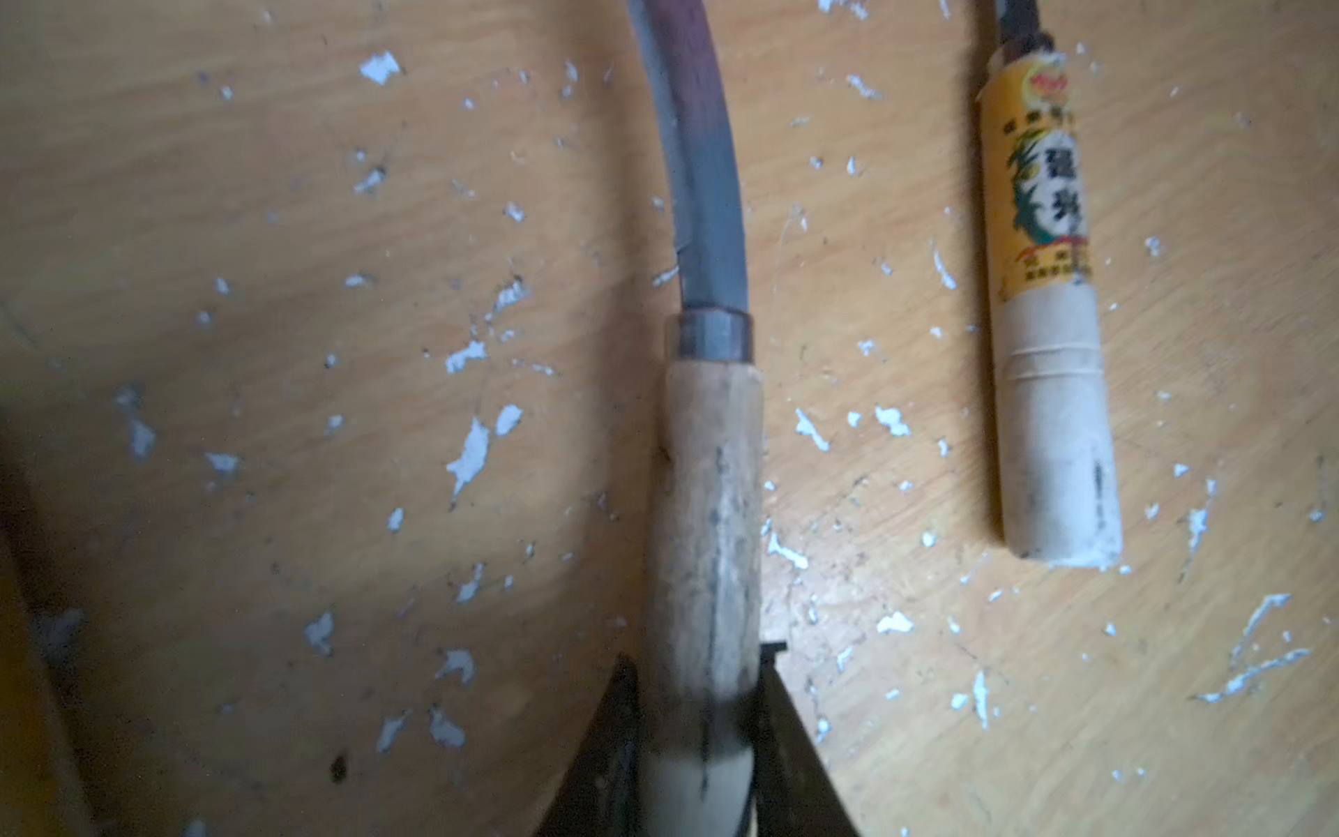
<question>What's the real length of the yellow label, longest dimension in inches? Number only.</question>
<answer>2.4</answer>
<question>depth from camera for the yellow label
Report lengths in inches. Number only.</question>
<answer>4.9</answer>
